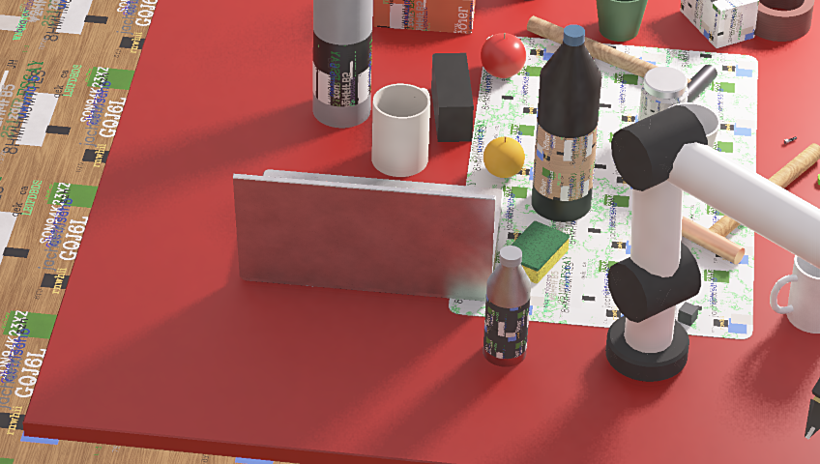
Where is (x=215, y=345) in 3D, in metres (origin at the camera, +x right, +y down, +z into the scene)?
(-0.268, 0.156, 3.932)

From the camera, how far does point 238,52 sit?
175.25 inches

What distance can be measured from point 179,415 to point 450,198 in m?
0.465

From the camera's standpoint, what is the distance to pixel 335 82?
4.258 metres

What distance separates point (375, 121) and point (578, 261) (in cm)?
37.0

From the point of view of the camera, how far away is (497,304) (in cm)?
384.5

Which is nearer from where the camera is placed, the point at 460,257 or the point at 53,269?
the point at 460,257

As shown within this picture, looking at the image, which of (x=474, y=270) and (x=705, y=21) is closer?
(x=474, y=270)

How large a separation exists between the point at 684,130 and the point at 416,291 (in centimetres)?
51.8

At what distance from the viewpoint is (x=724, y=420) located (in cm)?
384.3

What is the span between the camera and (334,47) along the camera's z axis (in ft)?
13.837

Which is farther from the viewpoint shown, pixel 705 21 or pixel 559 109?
pixel 705 21

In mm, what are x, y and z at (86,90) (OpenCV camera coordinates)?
(-668, -293, 5902)

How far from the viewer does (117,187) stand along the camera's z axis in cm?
419.0

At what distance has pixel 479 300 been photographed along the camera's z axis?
13.163 feet

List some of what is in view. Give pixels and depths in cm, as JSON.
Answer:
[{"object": "laptop", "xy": [366, 233], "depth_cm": 392.2}]

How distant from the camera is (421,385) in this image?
3.881 meters

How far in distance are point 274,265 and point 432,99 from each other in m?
0.499
